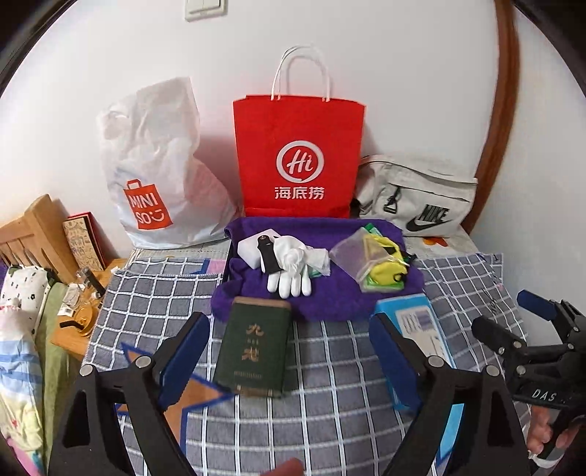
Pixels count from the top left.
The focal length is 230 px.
The depth of the point at (154, 157) is 275 mm.
distance from the point at (332, 218) to the point at (438, 204) is roughly 262 mm
The camera's distance to the point at (433, 185) comes out to 417 mm.
From the lens, the point at (247, 428) is about 218 mm away.
Seen from the camera, the point at (332, 218) lies at a depth of 466 mm.
The camera sees the point at (103, 228) at a depth of 571 mm.
Comparing the point at (438, 204) and the point at (341, 374), the more distant object is the point at (438, 204).
The point at (247, 428) and the point at (103, 228) sit about 746 mm from each other.
